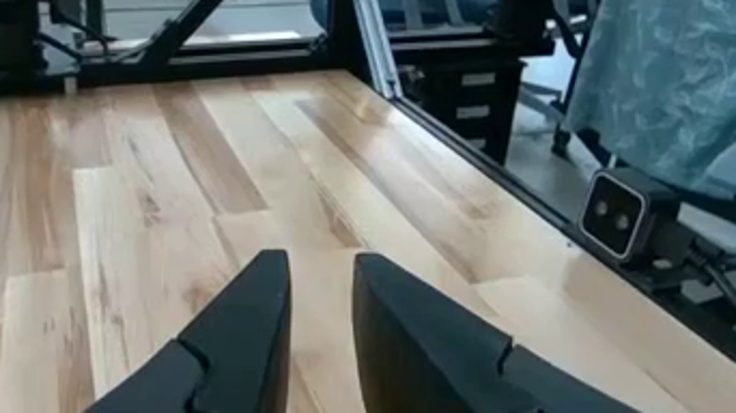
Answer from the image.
### Could you figure out which of the point at column 147, row 50 and the point at column 147, row 158 is farther away?
The point at column 147, row 50.

### Could you figure out which of the point at column 190, row 190 and the point at column 704, row 306 is farther away?
The point at column 190, row 190.

### Could you figure out which of the point at column 336, row 353 and the point at column 687, row 310 is farther away?
The point at column 687, row 310.

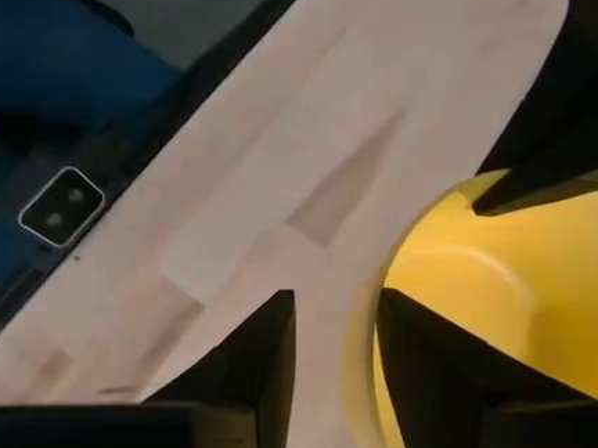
### Could you figure out which of the point at column 580, row 289 and the point at column 130, row 127 is farther away?
The point at column 130, row 127.

### Could you figure out which of the point at column 116, row 376 and the point at column 386, row 13 is farther away?
The point at column 386, row 13.

### Could you figure out which of the point at column 280, row 419 and the point at column 158, row 284 is farther away?
The point at column 158, row 284.

